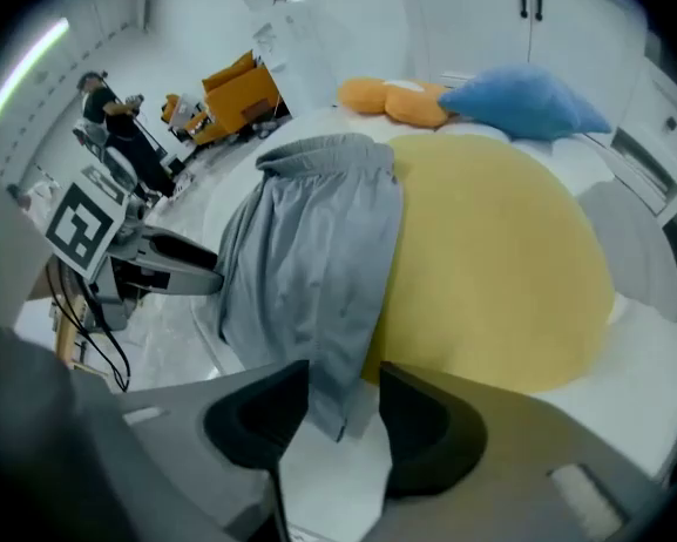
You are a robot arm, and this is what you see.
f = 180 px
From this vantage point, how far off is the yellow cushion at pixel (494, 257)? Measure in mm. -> 99 mm.
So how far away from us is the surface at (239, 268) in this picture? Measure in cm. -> 18.2 cm.
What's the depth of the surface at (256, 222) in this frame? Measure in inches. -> 7.5 in.
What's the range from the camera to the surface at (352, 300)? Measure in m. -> 0.121 m.
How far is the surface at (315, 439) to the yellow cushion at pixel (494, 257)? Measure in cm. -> 18.6 cm.
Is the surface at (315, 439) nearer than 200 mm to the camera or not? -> Yes.
